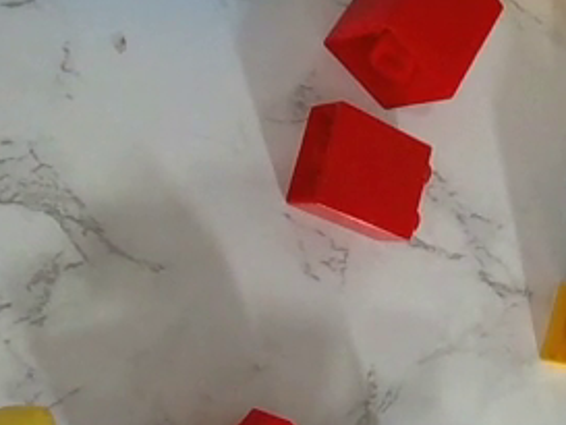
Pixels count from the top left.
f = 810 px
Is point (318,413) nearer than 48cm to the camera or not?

yes

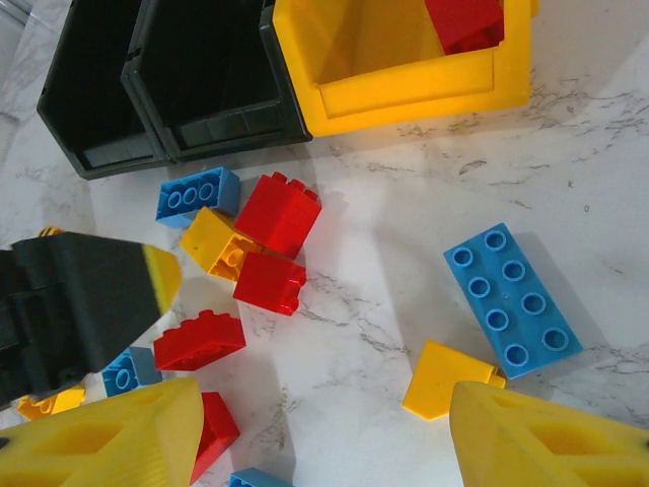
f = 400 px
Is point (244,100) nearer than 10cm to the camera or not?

no

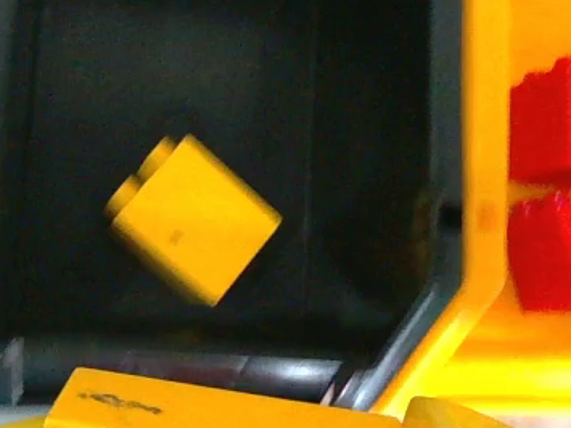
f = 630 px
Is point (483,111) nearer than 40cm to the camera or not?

yes

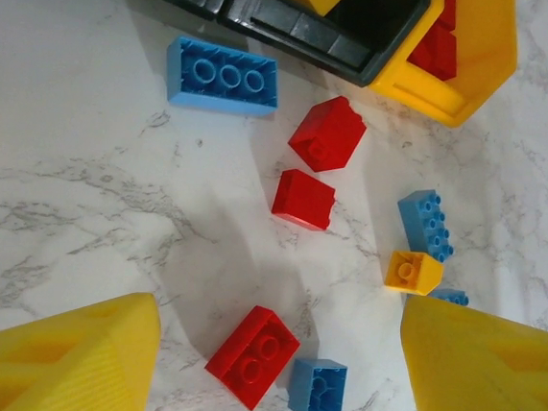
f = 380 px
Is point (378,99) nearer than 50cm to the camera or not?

yes

